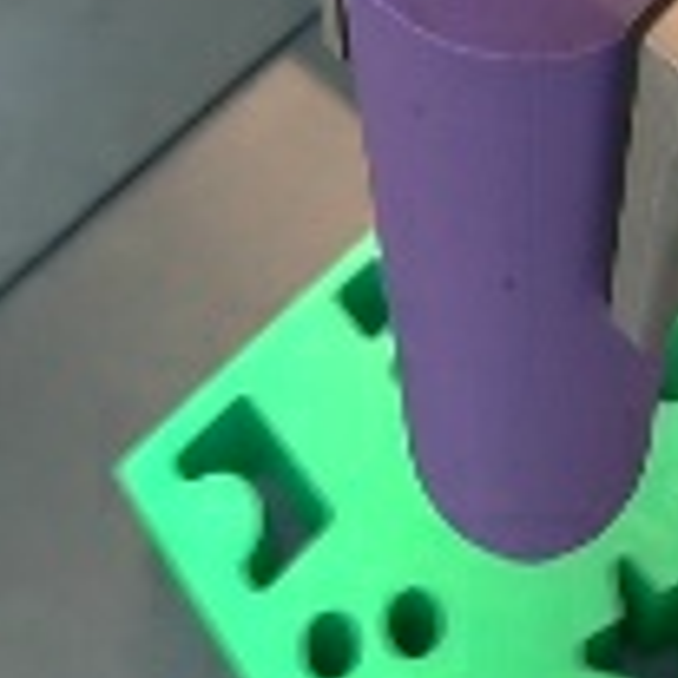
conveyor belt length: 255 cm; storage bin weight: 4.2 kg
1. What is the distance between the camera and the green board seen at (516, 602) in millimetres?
386
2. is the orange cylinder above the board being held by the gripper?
the cylinder is actually purple, not orange, and it does look like the gripper is holding it.
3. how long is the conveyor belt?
the conveyor belt is 255 cm long.
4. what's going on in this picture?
a purple cylinder is held between gripper fingers over a bright green board with variously shaped holes, on a greyish-brown surface.
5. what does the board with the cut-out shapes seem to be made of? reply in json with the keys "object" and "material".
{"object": "board with cut-out shapes", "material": "foam or plastic"}
